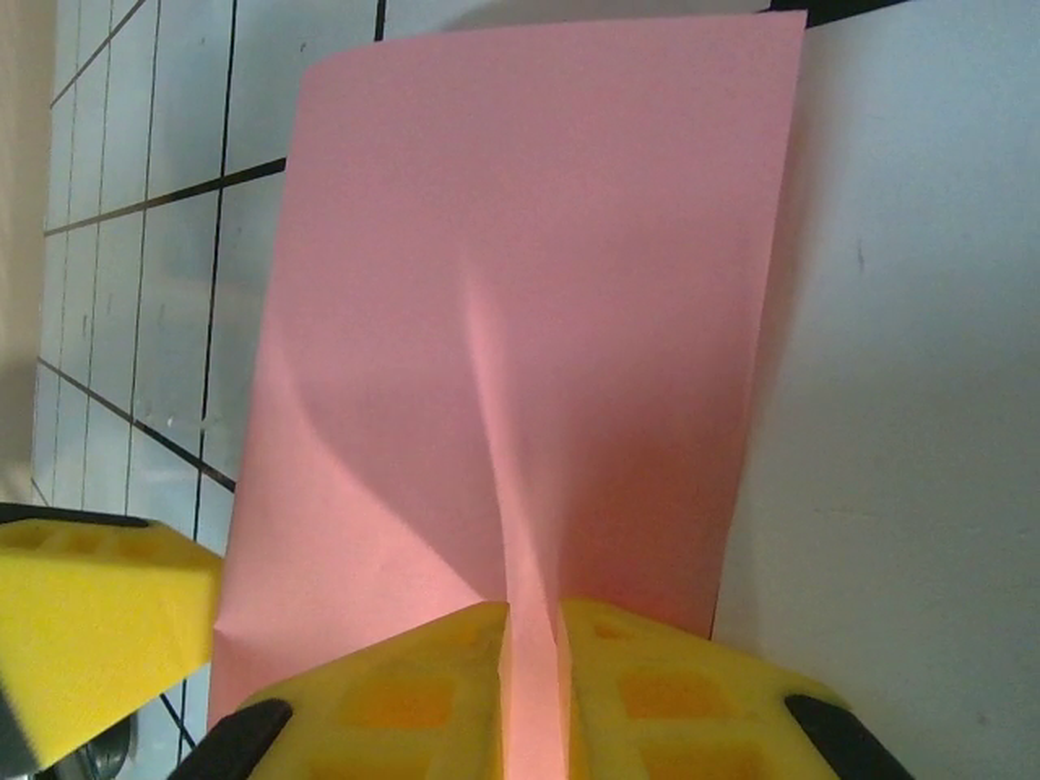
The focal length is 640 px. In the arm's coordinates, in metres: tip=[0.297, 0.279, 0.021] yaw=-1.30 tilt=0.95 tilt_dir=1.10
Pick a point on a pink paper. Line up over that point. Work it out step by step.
Pink paper: at (507, 356)
Going straight down, the gripper lands at: (550, 629)
Gap right in the picture ~ -0.005 m
Gap up in the picture ~ 0.042 m
Picture right, in the arm's axes = (cos(yaw), sin(yaw)) = (cos(-1.30), sin(-1.30)) = (0.267, -0.964)
Picture up, in the arm's axes = (-sin(yaw), cos(yaw)) = (0.964, 0.267)
Move = gap right * picture right + gap up * picture up = -0.005 * (0.267, -0.964) + 0.042 * (0.964, 0.267) = (0.039, 0.016) m
Goal = tip + move = (0.297, 0.279) + (0.039, 0.016) = (0.336, 0.295) m
Length of the move = sqrt(0.039**2 + 0.016**2) = 0.042 m
Lined up before the move (within 0.02 m)? 0.042 >= 0.02, so no
